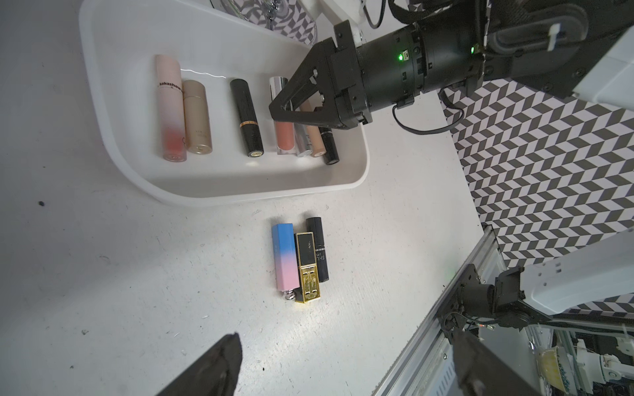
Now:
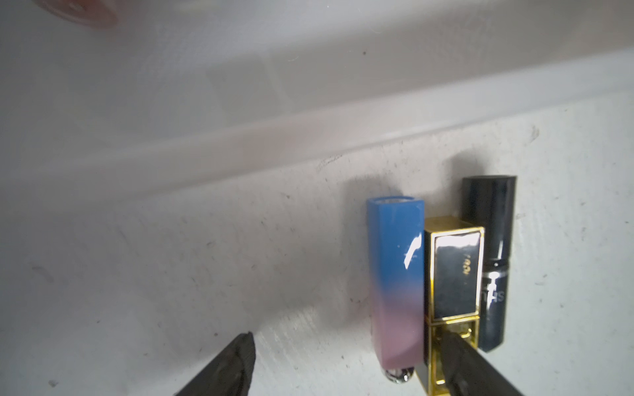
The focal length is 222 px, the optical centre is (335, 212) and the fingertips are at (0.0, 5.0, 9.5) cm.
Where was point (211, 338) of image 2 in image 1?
[196, 294]
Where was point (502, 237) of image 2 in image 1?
[319, 236]
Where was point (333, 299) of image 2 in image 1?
[258, 271]
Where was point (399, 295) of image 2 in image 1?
[287, 258]
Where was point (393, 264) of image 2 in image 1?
[284, 246]
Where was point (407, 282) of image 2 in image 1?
[289, 252]
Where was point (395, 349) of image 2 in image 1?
[287, 281]
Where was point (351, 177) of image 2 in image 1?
[265, 218]
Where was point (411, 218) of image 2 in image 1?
[288, 228]
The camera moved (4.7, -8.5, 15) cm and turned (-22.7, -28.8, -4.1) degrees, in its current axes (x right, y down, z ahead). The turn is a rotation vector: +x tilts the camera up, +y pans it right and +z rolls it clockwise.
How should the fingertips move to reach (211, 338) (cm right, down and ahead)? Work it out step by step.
In image 1: (196, 294)
Lens distortion: small
Corrected for the turn = (196, 294) rotated by (22.7, 28.8, 4.1) degrees = (325, 192)
Shift in y = 192 - 338 = -146 px
Pixels from centre = 192 - 212 = -20 px
Depth = (focal length · move down - pixels from centre · move ahead) / shift = (222 · (-8.5) - (-20) · 15) / (-146) = (-1887 - (-300)) / (-146) = -1587 / (-146) = 10.9 cm
Right of the camera ≈ -6.2 cm
Down from the camera ≈ 5.8 cm
Offset = (right, down, depth) - fingertips = (-6.2, 5.8, 10.9) - (0.0, 5.0, 9.5) = (-6.2, 0.8, 1.4) cm
Between the fingers? no
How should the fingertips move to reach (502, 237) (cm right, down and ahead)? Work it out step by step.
In image 1: (319, 236)
Lens distortion: small
Corrected for the turn = (319, 236) rotated by (22.7, 28.8, 4.1) degrees = (442, 145)
Shift in y = 145 - 237 = -92 px
Pixels from centre = 145 - 212 = -67 px
Depth = (focal length · move down - pixels from centre · move ahead) / shift = (222 · (-8.5) - (-67) · 15) / (-92) = (-1887 - (-1005)) / (-92) = -882 / (-92) = 9.6 cm
Right of the camera = (x - centre x) · depth / focal length = (502 - 335) · 9.6 / 222 = 7.2 cm
Down from the camera = (y - centre y) · depth / focal length = (237 - 212) · 9.6 / 222 = 1.1 cm
Offset = (right, down, depth) - fingertips = (7.2, 1.1, 9.6) - (0.0, 5.0, 9.5) = (7.2, -3.9, 0.1) cm
Between the fingers? no
